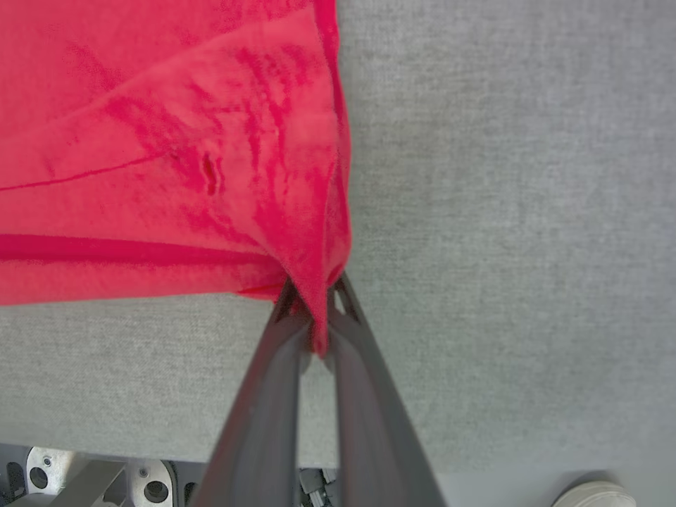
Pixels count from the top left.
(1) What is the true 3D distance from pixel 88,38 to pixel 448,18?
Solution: 11.5 centimeters.
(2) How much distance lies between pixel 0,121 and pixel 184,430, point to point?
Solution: 13.7 centimeters.
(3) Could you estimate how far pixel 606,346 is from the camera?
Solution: 13.4 centimeters.
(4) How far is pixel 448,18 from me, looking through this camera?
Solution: 10.8 centimeters.
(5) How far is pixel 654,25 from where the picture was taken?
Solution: 11.2 centimeters.
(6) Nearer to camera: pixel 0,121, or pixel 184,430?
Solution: Pixel 0,121.
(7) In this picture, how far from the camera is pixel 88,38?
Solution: 10.2 centimeters.
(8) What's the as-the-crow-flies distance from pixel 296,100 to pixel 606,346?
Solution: 14.3 centimeters.
